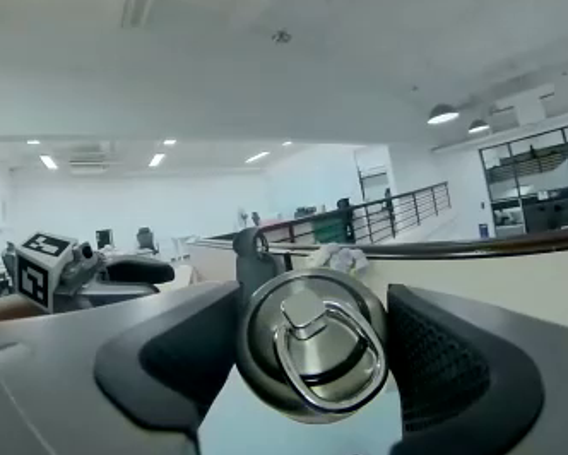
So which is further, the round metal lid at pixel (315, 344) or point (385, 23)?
Point (385, 23)
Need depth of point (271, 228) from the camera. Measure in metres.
Approximately 3.358 m
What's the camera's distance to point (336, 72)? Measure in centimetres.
Approximately 341.4 cm
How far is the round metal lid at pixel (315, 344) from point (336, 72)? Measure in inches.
Approximately 164.2 in
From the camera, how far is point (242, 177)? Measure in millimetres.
Approximately 5728 mm
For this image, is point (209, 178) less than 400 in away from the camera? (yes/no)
Yes
